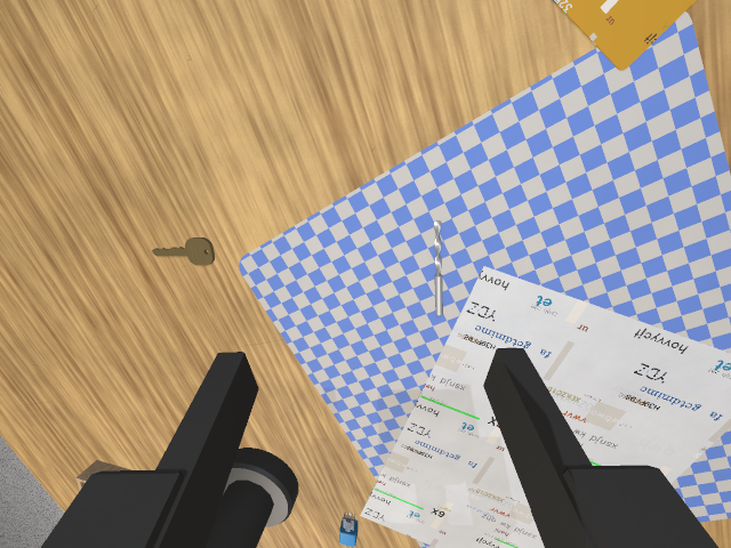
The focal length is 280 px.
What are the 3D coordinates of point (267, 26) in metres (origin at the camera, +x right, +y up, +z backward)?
(-0.062, 0.157, -0.180)

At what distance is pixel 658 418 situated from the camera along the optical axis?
0.213 metres

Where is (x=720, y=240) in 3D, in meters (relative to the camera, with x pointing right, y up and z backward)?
(0.216, 0.021, -0.173)

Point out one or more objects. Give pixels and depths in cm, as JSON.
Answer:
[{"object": "plug", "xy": [348, 530], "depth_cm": 29.5}, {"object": "key", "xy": [191, 251], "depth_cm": 23.6}]

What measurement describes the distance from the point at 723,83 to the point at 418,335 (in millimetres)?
225

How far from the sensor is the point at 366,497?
29.4 centimetres

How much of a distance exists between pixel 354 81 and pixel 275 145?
6.8cm

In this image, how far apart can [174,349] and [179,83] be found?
22.9 centimetres

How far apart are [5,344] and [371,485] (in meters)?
0.433

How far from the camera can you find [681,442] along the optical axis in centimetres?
21.6

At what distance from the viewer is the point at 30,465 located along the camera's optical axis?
0.386 meters

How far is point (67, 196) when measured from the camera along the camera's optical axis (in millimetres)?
244

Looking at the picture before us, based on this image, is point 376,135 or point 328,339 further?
point 328,339

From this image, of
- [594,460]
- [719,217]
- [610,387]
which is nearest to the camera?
[719,217]

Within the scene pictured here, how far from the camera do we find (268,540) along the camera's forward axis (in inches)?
13.62

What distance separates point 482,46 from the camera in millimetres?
164

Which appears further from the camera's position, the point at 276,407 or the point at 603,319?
the point at 276,407

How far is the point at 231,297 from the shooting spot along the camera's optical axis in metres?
0.247
